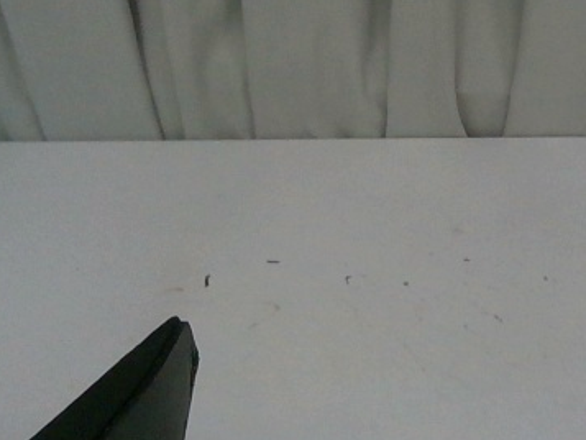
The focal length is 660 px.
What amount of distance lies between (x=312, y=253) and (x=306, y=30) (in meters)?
0.202

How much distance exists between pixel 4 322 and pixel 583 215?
46.7cm

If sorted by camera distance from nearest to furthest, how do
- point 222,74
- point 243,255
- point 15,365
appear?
point 15,365 → point 243,255 → point 222,74

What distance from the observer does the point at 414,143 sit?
68.1cm

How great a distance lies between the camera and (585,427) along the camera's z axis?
0.375 meters

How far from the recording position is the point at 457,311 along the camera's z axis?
18.24 inches

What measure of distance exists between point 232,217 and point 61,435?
1.674 ft

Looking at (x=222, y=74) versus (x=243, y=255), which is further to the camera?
(x=222, y=74)

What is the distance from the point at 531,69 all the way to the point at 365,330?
29.9 centimetres

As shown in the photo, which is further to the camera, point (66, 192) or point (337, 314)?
point (66, 192)

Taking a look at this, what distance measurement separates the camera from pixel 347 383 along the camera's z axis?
1.382 feet

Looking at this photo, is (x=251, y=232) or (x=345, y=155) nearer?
(x=251, y=232)

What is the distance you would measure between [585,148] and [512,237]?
195mm

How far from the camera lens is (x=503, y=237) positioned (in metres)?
0.531

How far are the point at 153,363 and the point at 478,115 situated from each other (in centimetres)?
59.4

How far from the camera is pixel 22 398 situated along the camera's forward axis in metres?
0.438

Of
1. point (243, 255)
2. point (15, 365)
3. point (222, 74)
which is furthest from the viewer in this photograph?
point (222, 74)

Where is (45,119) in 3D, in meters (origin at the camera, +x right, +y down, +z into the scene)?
(-0.237, -0.099, 0.660)

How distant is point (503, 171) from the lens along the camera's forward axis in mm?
629

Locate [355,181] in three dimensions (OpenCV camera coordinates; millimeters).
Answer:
(61, -37, 628)

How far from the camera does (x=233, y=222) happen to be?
1.910 ft

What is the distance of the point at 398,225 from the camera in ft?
1.826

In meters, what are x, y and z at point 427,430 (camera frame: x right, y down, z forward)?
(0.079, 0.124, 0.385)
